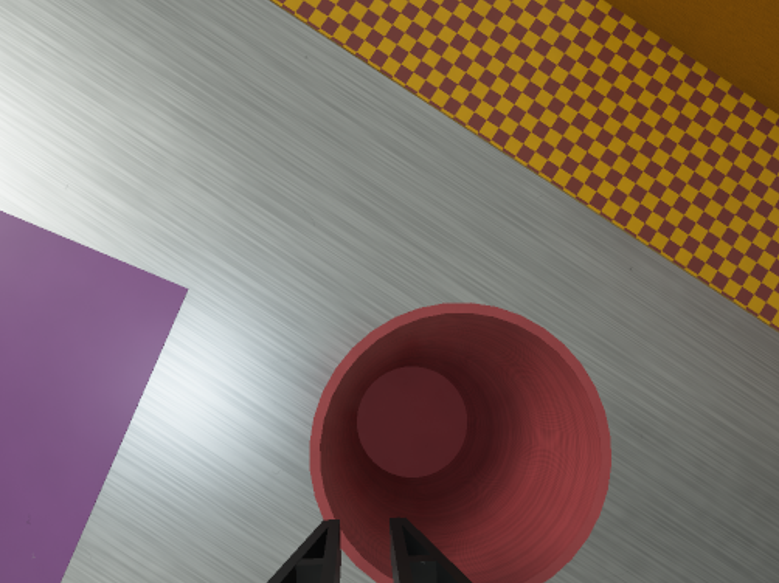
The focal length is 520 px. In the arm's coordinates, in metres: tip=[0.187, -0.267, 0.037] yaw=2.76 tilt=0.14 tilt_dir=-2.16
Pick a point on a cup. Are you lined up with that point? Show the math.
Cup: pixel (463, 445)
Going straight down, the gripper lands at: (357, 478)
Error right in the picture ≈ 0.053 m
Error up in the picture ≈ 0.004 m
Picture right, in the arm's axes = (cos(yaw), sin(yaw)) = (cos(2.76), sin(2.76)) = (-0.928, 0.372)
Picture up, in the arm's axes = (-sin(yaw), cos(yaw)) = (-0.372, -0.928)
Move = error right · picture right + error up · picture up = 0.053 · (-0.928, 0.372) + 0.004 · (-0.372, -0.928) = (-0.051, 0.016) m
Goal = tip + move = (0.187, -0.267) + (-0.051, 0.016) = (0.136, -0.251) m
Distance to move = √((-0.051)² + 0.016²) = 0.053 m
Lined up (within 0.02 m)? 0.053 ≥ 0.02, so no
